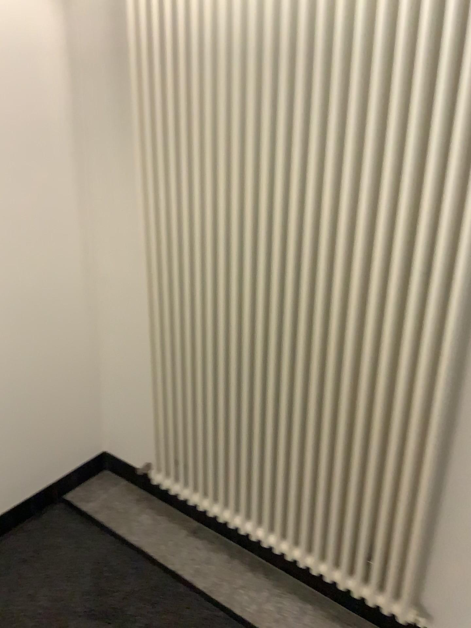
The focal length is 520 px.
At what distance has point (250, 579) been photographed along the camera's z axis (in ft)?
5.82

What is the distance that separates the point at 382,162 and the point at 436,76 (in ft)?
0.64

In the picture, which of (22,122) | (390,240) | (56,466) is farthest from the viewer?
(56,466)

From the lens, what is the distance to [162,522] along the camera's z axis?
2.02 m

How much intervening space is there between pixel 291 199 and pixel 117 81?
2.56 feet

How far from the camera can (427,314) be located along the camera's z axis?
120 cm

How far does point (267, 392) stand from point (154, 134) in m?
0.83

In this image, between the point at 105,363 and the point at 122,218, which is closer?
the point at 122,218

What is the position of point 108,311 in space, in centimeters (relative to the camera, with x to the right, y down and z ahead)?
(-49, 2, 205)

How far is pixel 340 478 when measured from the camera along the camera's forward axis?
1.49 meters

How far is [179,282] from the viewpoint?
1651mm

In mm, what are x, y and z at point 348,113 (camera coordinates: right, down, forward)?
(253, -432, 1164)

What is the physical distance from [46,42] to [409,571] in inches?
77.0

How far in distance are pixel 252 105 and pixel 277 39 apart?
0.16m

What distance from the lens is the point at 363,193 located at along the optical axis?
120 cm

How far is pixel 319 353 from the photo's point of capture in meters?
1.41

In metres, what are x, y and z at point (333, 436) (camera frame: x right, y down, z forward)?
(0.28, 0.36, 1.47)

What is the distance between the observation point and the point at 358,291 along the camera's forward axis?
1.30m

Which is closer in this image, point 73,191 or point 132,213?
point 132,213

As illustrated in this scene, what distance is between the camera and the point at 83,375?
215 cm

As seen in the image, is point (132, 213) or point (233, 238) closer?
point (233, 238)

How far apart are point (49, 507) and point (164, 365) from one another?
0.83 meters

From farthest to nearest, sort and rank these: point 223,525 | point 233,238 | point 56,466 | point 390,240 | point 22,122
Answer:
point 56,466
point 223,525
point 22,122
point 233,238
point 390,240
